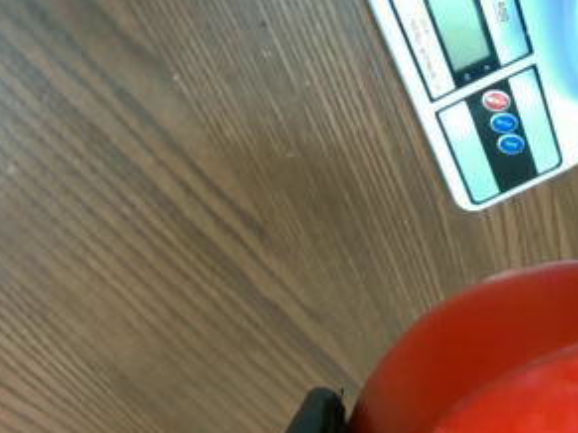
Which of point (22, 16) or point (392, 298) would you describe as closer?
point (22, 16)

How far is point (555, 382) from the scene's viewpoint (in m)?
0.100

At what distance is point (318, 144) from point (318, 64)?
0.042 metres

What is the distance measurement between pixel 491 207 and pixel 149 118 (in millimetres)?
201

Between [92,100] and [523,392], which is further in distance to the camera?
[92,100]

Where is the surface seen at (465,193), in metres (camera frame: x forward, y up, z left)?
(0.346, 0.013, -0.098)

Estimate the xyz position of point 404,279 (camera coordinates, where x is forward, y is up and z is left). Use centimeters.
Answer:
(38.8, -3.8, -7.1)

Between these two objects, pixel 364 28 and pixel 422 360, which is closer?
pixel 422 360

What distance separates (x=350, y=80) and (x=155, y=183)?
106mm

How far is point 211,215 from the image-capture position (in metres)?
0.335

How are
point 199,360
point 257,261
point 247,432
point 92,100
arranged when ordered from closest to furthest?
1. point 92,100
2. point 257,261
3. point 199,360
4. point 247,432

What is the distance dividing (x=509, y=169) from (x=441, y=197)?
42 mm

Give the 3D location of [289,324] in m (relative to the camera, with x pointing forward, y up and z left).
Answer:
(0.386, -0.064, -0.001)

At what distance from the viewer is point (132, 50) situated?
0.284m

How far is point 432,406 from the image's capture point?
0.072 meters

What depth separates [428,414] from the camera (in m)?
0.072

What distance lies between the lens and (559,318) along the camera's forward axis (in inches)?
2.92

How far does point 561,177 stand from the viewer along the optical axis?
375mm

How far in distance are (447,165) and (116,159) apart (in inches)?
6.49

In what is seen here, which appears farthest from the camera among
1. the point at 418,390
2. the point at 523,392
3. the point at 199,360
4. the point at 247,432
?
the point at 247,432

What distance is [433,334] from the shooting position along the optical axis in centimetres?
8.3

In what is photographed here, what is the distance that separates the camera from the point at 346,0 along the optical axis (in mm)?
291

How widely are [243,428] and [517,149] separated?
0.800 ft
